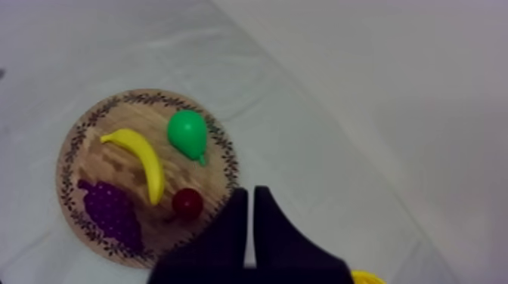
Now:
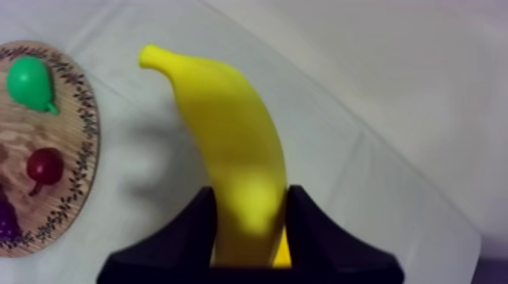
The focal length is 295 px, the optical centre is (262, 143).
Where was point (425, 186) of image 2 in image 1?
out of view
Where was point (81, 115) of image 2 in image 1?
[226, 174]
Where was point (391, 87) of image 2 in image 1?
[449, 202]
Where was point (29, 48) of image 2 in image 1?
[184, 103]
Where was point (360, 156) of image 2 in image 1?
[415, 253]
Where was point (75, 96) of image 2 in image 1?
[223, 157]
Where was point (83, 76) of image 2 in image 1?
[231, 143]
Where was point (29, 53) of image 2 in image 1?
[185, 107]
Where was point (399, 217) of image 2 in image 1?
out of view
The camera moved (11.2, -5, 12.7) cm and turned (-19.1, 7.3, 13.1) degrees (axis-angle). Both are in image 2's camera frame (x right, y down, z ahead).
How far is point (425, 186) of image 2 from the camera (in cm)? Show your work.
Same point in image 1: out of view, so can't triangulate
Depth ≈ 53.2 cm
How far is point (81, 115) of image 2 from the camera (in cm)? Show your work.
Same point in image 1: (226, 174)
Lens distortion: too large to triangulate
Depth ≈ 32.8 cm
